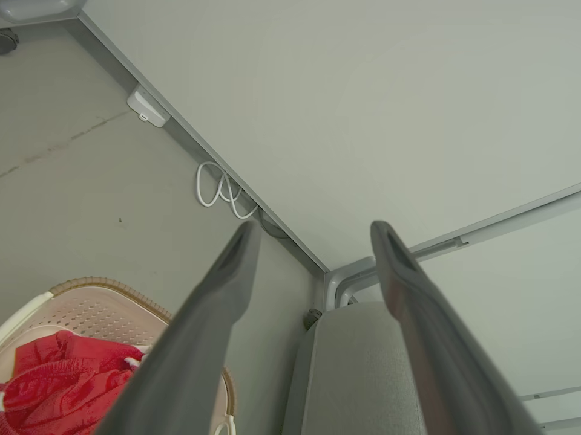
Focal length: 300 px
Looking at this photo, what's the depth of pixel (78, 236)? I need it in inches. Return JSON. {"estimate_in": 20.9}
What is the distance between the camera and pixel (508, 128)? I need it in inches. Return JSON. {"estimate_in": 23.0}
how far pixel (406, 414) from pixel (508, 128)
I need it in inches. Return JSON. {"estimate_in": 24.0}
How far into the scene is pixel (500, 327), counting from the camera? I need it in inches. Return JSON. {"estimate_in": 39.6}
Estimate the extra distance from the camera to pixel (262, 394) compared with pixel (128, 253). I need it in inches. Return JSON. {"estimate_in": 3.9}
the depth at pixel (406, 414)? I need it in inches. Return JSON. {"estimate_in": 18.7}
